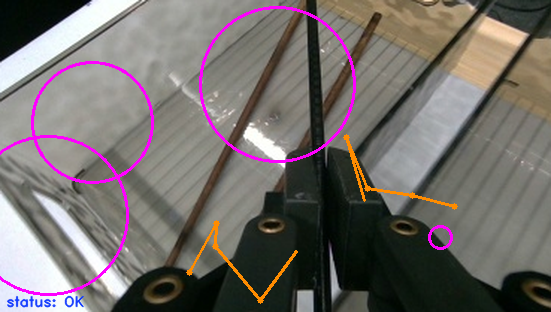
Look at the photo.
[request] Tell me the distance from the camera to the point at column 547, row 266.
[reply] 17.3 centimeters
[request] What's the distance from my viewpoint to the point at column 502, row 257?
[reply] 17.7 centimeters
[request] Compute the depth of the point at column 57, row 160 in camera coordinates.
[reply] 20.8 centimeters
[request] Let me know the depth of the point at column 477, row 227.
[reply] 18.5 centimeters
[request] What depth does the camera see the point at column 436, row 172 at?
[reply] 20.2 centimeters
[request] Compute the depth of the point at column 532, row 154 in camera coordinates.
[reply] 20.1 centimeters
